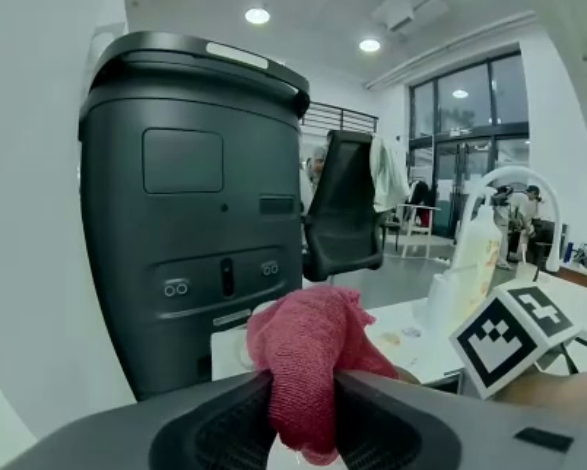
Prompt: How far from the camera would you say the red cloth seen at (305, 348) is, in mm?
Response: 88 mm

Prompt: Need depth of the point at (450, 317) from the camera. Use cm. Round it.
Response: 41 cm

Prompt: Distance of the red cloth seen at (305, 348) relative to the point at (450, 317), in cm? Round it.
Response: 49 cm

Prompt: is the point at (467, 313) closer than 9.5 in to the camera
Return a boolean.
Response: False

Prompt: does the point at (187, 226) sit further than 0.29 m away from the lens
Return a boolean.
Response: True

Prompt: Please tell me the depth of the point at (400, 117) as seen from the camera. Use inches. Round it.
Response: 242 in

